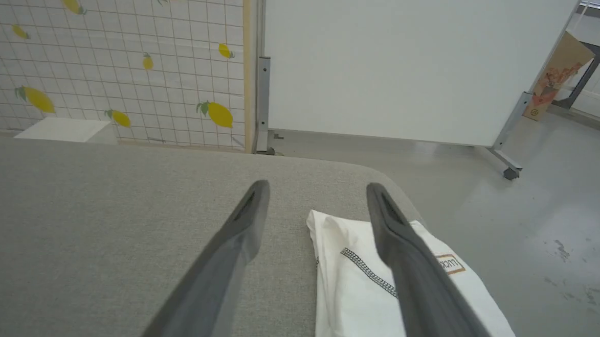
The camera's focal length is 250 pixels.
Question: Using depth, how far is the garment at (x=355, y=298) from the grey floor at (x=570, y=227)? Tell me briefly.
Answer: 121.0 centimetres or so.

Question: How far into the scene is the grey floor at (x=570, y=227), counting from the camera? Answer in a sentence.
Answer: It's roughly 88.9 centimetres from the lens.

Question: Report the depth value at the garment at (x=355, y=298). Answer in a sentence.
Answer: It's about 20.1 centimetres away.

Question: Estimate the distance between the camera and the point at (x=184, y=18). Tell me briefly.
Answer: 70.7 centimetres, roughly.

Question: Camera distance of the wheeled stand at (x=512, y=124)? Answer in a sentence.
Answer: Its depth is about 113.8 centimetres.

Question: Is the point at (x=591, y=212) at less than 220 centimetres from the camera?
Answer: Yep.

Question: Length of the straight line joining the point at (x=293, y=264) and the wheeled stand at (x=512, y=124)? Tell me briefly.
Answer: Close to 138.3 centimetres.

